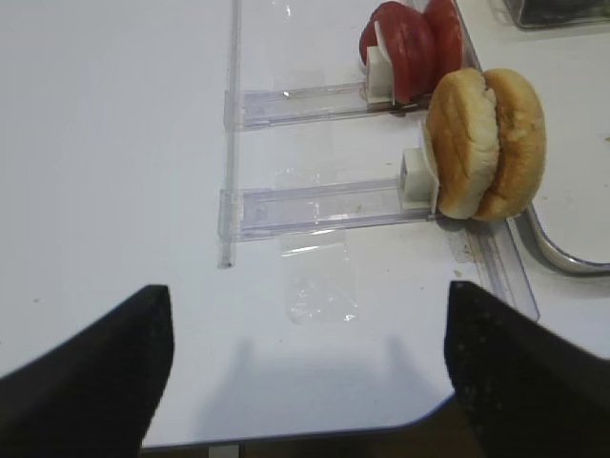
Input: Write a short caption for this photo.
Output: A robot gripper hovers over a white table with bun halves and red pieces held in a clear plastic rack.
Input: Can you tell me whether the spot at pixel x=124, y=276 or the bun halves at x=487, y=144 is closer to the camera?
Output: The nearer one is the bun halves at x=487, y=144.
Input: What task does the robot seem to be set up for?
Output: Assembling a burger or sandwich
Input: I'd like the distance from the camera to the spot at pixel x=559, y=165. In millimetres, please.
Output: Roughly 326 millimeters.
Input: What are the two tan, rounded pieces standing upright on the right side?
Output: Bun halves
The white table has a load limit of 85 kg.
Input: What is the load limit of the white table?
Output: 85 kg
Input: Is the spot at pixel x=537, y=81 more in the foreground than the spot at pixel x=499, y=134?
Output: No.
